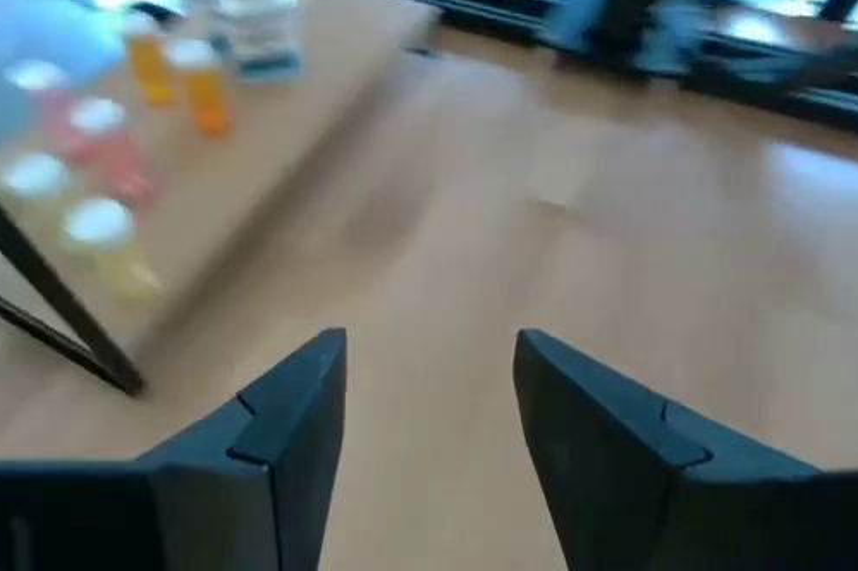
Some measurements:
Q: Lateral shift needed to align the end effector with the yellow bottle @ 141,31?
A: left by 17.9 cm
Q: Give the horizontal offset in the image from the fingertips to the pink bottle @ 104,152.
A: left by 17.4 cm
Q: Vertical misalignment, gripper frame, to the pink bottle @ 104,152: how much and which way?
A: up by 0.7 cm
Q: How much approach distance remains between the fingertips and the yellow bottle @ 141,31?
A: 32.9 cm
